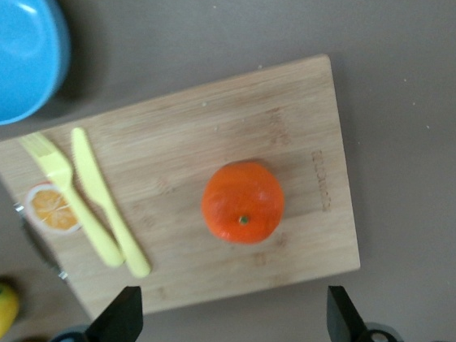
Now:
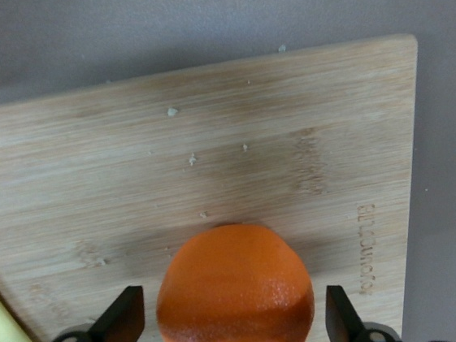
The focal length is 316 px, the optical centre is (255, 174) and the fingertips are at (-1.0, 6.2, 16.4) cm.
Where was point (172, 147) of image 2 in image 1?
[205, 122]
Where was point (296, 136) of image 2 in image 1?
[270, 113]
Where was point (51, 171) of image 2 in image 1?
[146, 138]
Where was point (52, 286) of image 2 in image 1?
[144, 206]
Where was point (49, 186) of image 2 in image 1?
[144, 147]
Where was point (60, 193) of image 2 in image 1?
[150, 151]
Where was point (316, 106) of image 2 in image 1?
[278, 95]
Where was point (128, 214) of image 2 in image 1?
[183, 161]
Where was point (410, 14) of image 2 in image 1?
[325, 43]
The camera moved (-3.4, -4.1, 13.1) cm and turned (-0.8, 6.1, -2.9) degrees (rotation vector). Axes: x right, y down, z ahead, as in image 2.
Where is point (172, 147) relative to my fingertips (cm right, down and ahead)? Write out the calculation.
In image 1: (205, 122)
Lens distortion: small
Without the rotation = (205, 122) rotated by (0.8, -6.1, 2.9) degrees = (173, 113)
Disparity in y = 113 - 147 = -34 px
Pixels from centre = 113 - 174 = -61 px
Depth = (focal length × move down - pixels from centre × move ahead) / disparity = (316 × (-4.1) - (-61) × 13.1) / (-34) = (-1295.6 - (-799.1)) / (-34) = -496.5 / (-34) = 14.6 cm
Right of the camera = (x - centre x) × depth / focal length = (172 - 255) × 14.6 / 316 = -3.8 cm
Down from the camera = (y - centre y) × depth / focal length = (147 - 174) × 14.6 / 316 = -1.2 cm
Offset = (right, down, depth) - fingertips = (-3.8, -1.2, 14.6) - (-1.0, 6.2, 16.4) = (-2.8, -7.4, -1.8) cm
Would the fingertips close on that exact spot? no
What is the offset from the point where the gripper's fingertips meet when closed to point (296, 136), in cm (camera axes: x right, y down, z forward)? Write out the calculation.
In image 1: (270, 113)
Lens distortion: small
Without the rotation = (270, 113) rotated by (0.8, -6.1, 2.9) degrees = (240, 108)
Disparity in x = 240 - 296 = -56 px
Pixels from centre = 240 - 255 = -15 px
Depth = (focal length × move right - pixels from centre × move ahead) / disparity = (316 × (-3.4) - (-15) × 13.1) / (-56) = (-1074.4 - (-196.5)) / (-56) = -877.9 / (-56) = 15.7 cm
Right of the camera = (x - centre x) × depth / focal length = (296 - 255) × 15.7 / 316 = 2.0 cm
Down from the camera = (y - centre y) × depth / focal length = (136 - 174) × 15.7 / 316 = -1.9 cm
Offset = (right, down, depth) - fingertips = (2.0, -1.9, 15.7) - (-1.0, 6.2, 16.4) = (3.0, -8.1, -0.7) cm
Would the fingertips close on that exact spot? no
